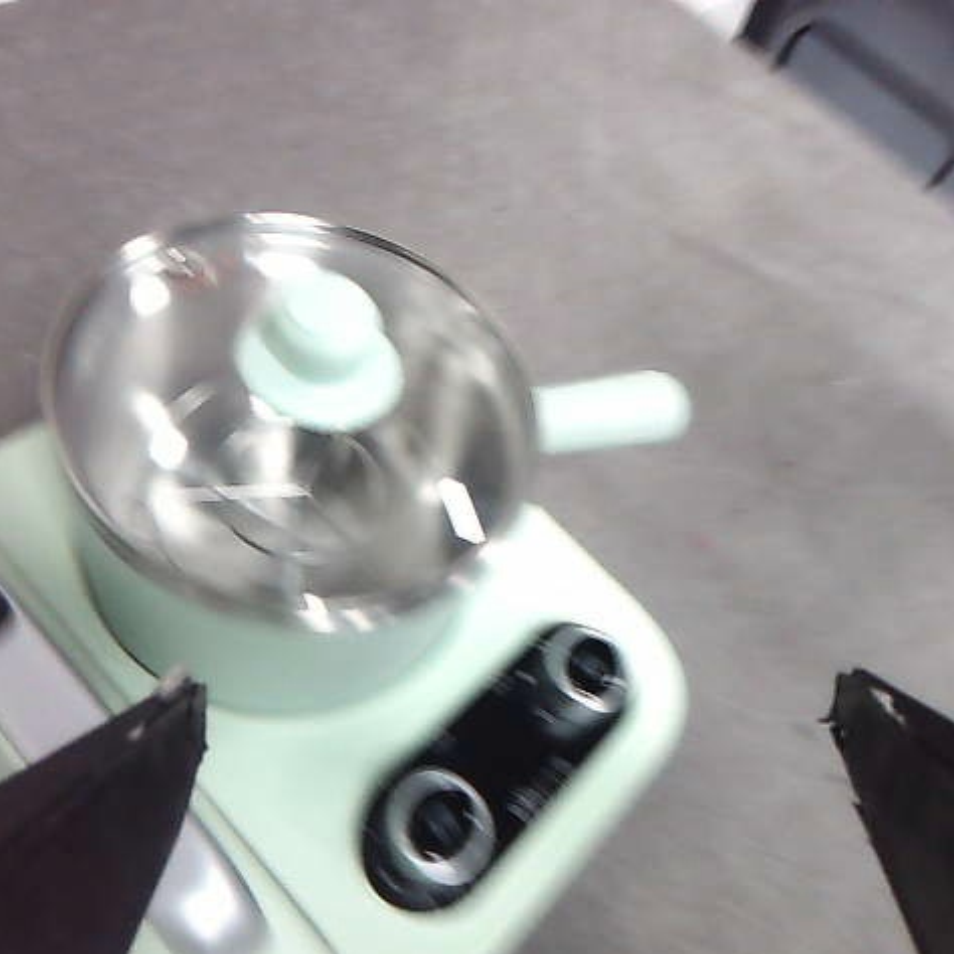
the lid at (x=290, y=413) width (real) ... 0.15 m
